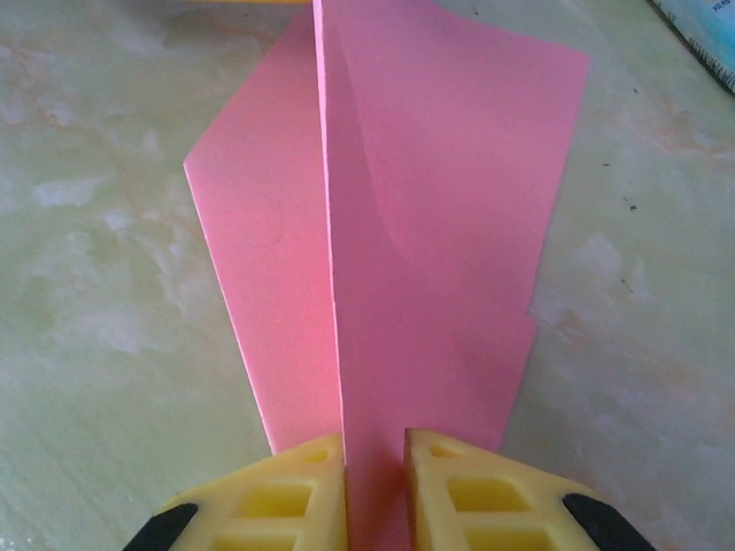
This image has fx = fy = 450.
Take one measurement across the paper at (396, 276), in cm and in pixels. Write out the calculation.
Actual size ≈ 8.5 cm
Opposite edges: (207, 238), (527, 303)
Size in pixels = √((527 − 207)² + (303 − 238)²) = 327 px
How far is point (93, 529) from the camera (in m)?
0.084
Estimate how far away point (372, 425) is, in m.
0.099
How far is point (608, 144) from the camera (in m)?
0.151
